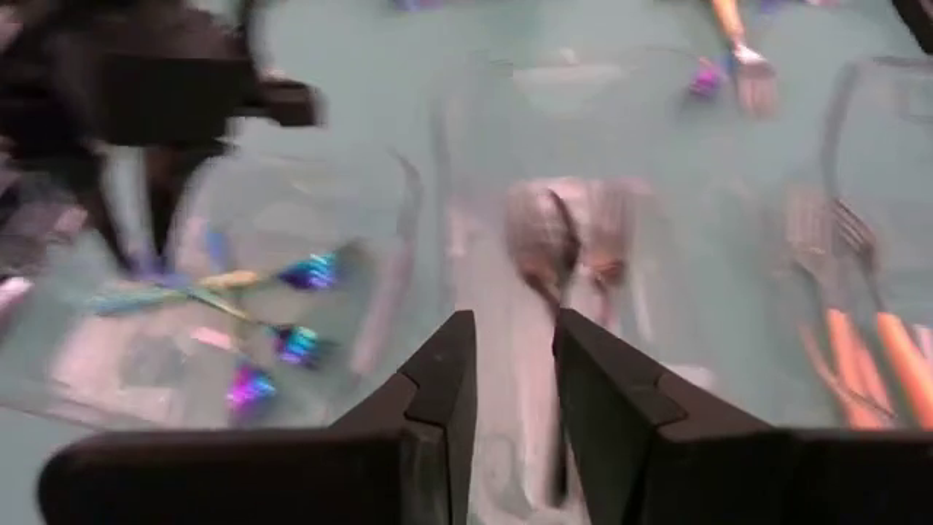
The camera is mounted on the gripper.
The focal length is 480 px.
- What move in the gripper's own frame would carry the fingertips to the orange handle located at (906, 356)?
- 254 millimetres to the right, 96 millimetres down, 148 millimetres forward
